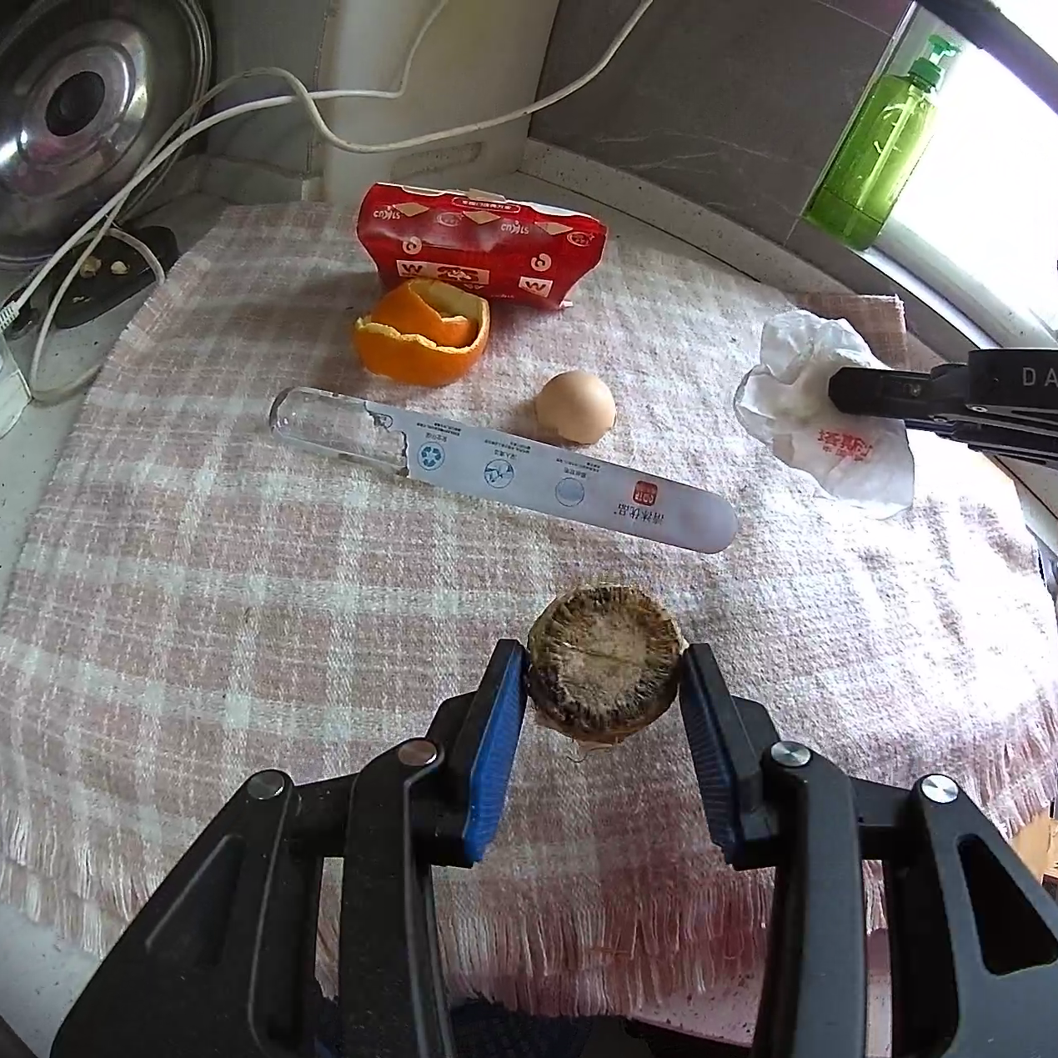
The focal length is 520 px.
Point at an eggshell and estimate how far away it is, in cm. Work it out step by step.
Position in the image: (575, 405)
Endpoints: (531, 408), (615, 408)
Span in pixels = 615 - 531 = 84 px
Real span: about 4.2 cm
Distance from the camera = focal length * real span / span in pixels = 520 * 4.2 / 84 = 26.0 cm
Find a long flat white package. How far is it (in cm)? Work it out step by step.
Position in the image: (515, 480)
Endpoints: (496, 501), (512, 434)
Span in pixels = sqrt((512 - 496)^2 + (501 - 434)^2) = 69 px
Real span: about 3.0 cm
Distance from the camera = focal length * real span / span in pixels = 520 * 3.0 / 69 = 22.6 cm
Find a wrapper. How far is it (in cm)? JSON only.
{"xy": [836, 438], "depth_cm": 18.3}
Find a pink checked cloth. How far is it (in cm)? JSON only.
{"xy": [223, 568], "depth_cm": 16.5}
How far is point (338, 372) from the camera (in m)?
0.240
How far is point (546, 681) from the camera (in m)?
0.110
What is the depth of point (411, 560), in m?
0.195
